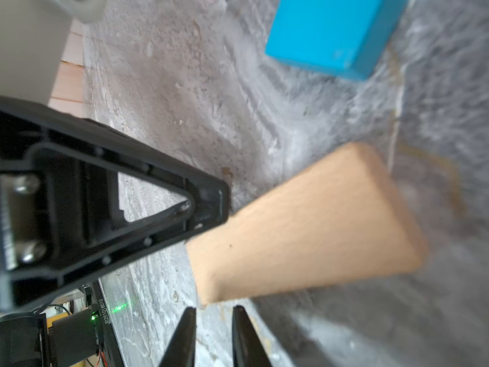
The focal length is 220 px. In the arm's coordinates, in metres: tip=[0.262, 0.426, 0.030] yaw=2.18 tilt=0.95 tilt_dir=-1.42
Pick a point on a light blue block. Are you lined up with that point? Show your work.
Light blue block: pixel (328, 36)
Where the gripper would land, going straight down: (245, 305)
Error right in the image ~ 0.040 m
Error up in the image ~ 0.091 m
Image right, in the arm's axes = (cos(yaw), sin(yaw)) = (cos(2.18), sin(2.18)) = (-0.572, 0.820)
Image up, in the arm's axes = (-sin(yaw), cos(yaw)) = (-0.820, -0.572)
Move = error right * image right + error up * image up = 0.040 * (-0.572, 0.820) + 0.091 * (-0.820, -0.572) = (-0.097, -0.019) m
Goal = tip + move = (0.262, 0.426) + (-0.097, -0.019) = (0.165, 0.407) m
Length of the move = sqrt((-0.097)**2 + (-0.019)**2) = 0.099 m
Lined up (within 0.02 m)? 0.099 >= 0.02, so no
